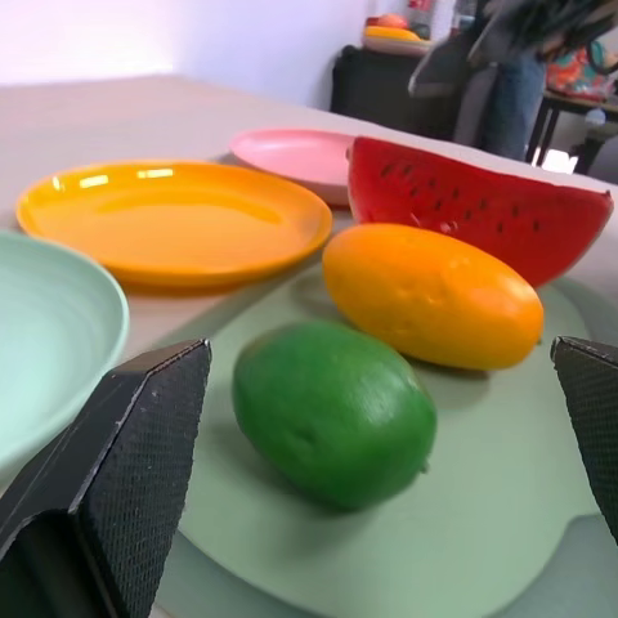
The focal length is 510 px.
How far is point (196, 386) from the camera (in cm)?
9.4
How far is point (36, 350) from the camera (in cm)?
21.6
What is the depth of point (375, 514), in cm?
16.6
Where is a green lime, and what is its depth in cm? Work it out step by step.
Pixel: (332, 406)
Edge pixels: (259, 338), (413, 481)
Span in the image = sqrt((413 - 259)**2 + (481 - 338)**2) = 210 px
Actual span ~ 6.8 cm
Depth = focal length * actual span / span in the image = 510 * 6.8 / 210 = 16.5 cm
